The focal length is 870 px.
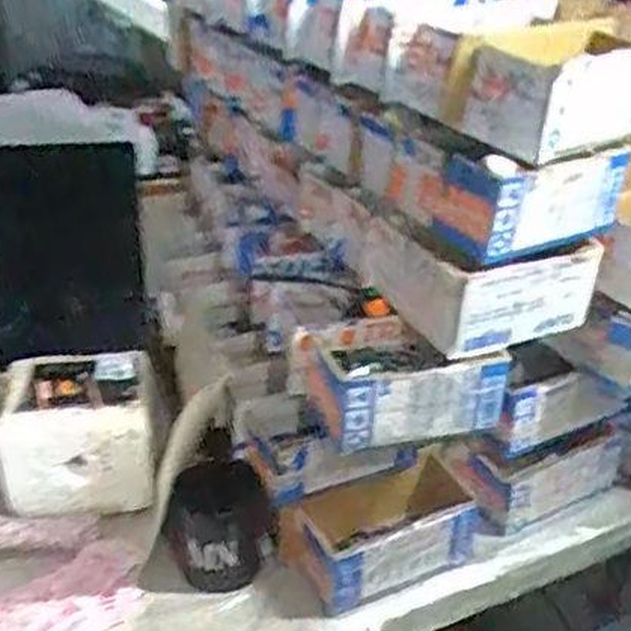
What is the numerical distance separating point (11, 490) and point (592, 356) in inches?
23.11

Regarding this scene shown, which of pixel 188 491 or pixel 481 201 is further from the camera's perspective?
pixel 188 491

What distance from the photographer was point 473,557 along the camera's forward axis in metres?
0.838

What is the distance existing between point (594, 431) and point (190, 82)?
2.151 ft

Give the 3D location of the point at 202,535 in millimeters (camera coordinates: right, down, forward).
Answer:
(-104, 203, 803)

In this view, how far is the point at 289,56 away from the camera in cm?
82.1

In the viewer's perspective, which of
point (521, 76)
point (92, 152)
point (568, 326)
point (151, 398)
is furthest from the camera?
point (92, 152)

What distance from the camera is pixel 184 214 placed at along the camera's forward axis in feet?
4.201

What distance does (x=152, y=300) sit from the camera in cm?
106.6

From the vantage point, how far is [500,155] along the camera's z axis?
67.1 cm

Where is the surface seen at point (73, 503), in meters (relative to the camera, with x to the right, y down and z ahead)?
(-0.248, 0.193, 0.901)

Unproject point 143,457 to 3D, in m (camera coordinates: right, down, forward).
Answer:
(-0.175, 0.144, 0.893)

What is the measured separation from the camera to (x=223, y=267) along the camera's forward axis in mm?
1018

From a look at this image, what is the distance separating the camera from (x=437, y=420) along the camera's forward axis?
0.734 meters

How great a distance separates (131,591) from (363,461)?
0.813 feet

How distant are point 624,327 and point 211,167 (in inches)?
20.92

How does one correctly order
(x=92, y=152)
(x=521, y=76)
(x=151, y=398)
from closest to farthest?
(x=521, y=76) → (x=151, y=398) → (x=92, y=152)

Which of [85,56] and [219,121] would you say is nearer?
[219,121]

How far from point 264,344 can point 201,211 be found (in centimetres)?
30.1

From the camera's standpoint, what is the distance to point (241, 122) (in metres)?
1.014

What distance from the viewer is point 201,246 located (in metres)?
1.104

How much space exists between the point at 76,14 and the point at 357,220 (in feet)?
3.073

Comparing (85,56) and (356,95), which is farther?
(85,56)
